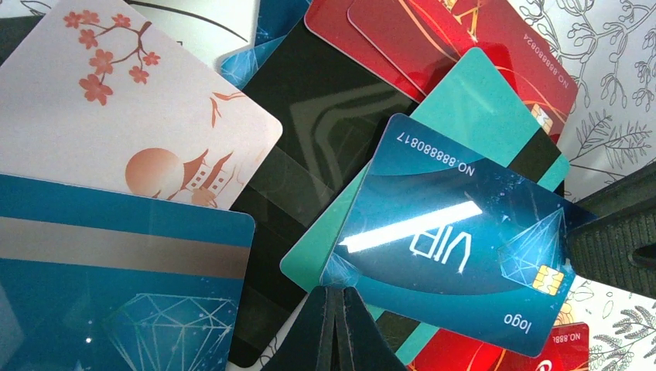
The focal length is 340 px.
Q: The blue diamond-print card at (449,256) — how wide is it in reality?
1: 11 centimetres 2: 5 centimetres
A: 2: 5 centimetres
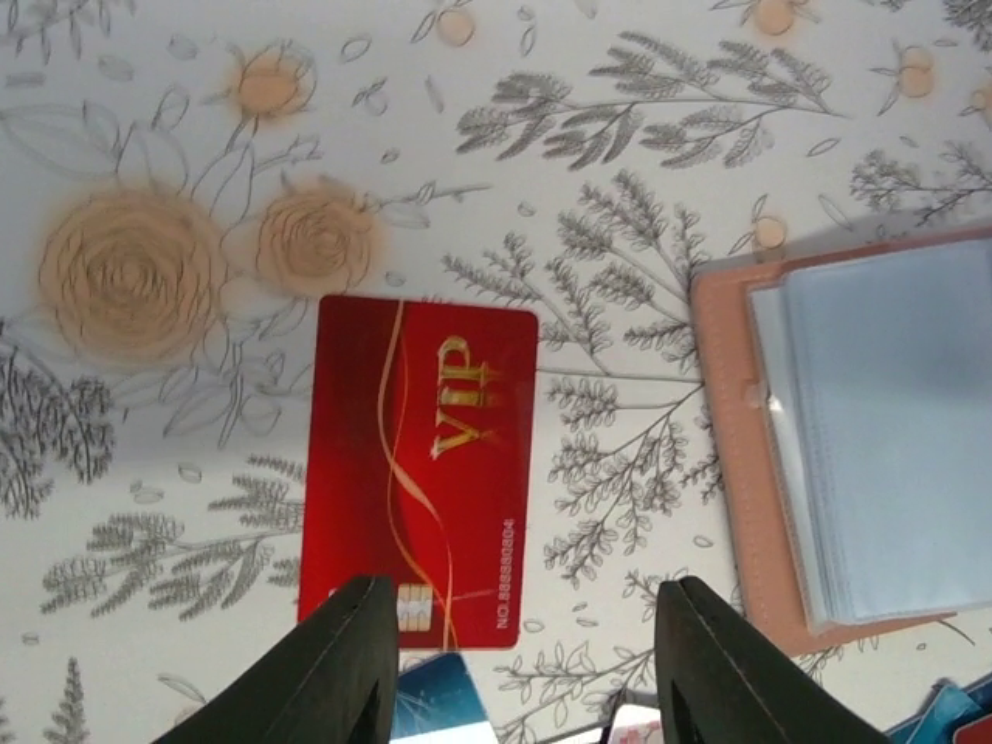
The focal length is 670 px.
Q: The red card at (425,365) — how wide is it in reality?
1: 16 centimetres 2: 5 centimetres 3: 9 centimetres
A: 2: 5 centimetres
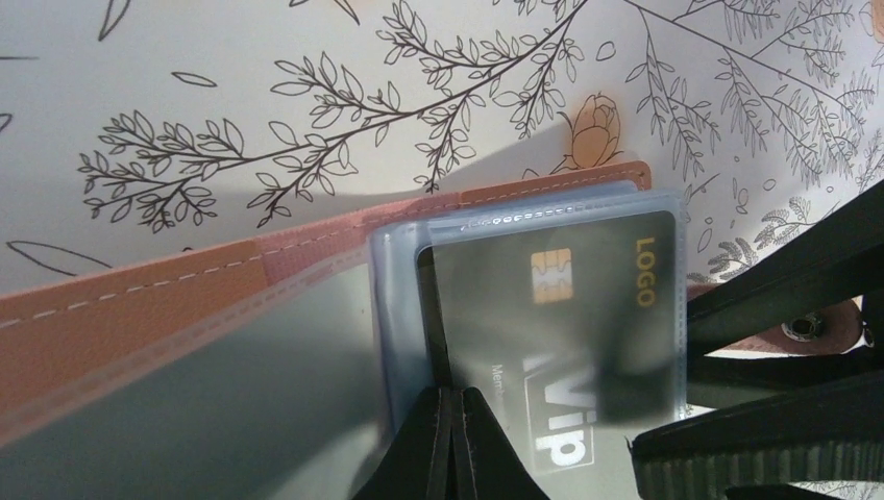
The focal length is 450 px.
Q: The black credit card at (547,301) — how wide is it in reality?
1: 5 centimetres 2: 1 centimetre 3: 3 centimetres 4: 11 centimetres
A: 1: 5 centimetres
